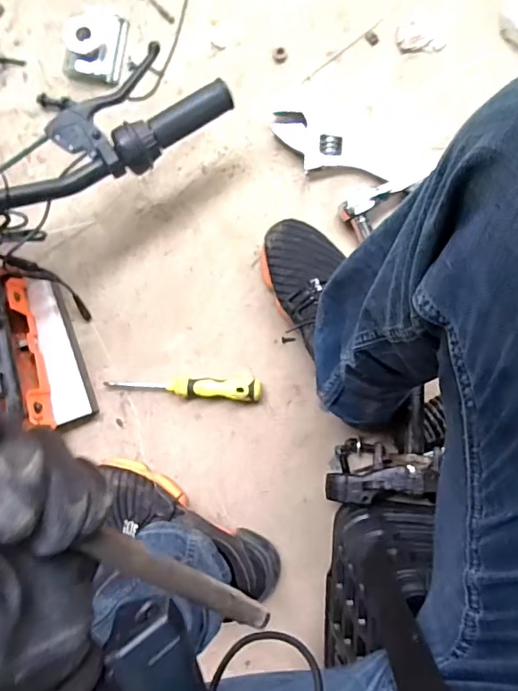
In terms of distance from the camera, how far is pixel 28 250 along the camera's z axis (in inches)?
25.54

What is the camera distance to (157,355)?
0.657m

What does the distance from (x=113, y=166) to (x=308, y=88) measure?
28.9 cm

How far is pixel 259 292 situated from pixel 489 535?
1.427ft

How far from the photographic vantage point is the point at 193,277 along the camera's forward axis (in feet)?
2.153

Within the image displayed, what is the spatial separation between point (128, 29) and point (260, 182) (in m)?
0.273

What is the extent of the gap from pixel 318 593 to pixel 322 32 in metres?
0.723

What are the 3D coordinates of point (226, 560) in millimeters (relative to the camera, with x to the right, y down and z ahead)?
(-35, 231, 536)

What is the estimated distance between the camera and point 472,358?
0.224 metres

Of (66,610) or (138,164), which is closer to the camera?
(66,610)

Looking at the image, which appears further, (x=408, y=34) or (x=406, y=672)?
(x=408, y=34)

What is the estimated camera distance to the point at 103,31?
65.7 centimetres

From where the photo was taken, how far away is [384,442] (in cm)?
62.1

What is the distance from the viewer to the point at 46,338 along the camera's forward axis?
0.638m

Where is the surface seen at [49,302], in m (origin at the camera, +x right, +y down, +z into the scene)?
(-0.270, -0.055, 0.643)

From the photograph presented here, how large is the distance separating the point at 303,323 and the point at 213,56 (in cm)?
38.7

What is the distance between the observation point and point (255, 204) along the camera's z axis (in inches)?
25.62

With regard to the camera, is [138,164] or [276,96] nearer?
[138,164]

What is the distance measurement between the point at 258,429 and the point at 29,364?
0.304 meters

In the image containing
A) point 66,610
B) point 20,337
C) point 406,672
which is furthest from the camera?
point 20,337

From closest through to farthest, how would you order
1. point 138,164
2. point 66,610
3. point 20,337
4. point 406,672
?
1. point 66,610
2. point 406,672
3. point 138,164
4. point 20,337

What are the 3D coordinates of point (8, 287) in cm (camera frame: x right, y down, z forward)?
(-30.6, -7.1, 60.9)

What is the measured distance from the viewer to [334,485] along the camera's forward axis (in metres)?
0.573
